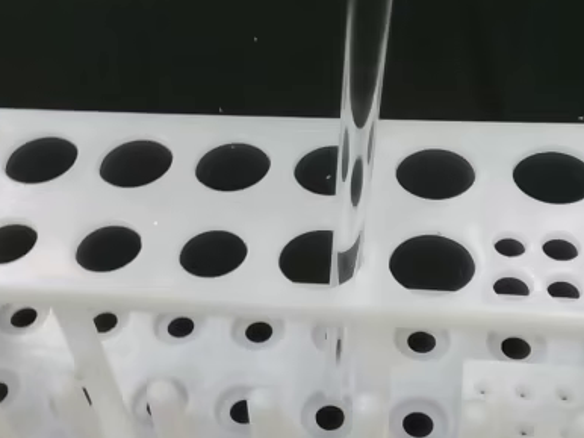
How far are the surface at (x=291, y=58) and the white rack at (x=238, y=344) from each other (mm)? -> 165mm
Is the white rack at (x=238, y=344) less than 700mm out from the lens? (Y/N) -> Y
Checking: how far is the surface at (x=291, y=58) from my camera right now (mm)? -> 437mm
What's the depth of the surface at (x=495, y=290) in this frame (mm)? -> 233mm
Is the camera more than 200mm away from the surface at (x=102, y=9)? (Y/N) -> Y
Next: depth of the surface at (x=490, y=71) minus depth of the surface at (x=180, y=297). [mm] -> 189mm
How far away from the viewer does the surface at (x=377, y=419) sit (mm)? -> 238mm
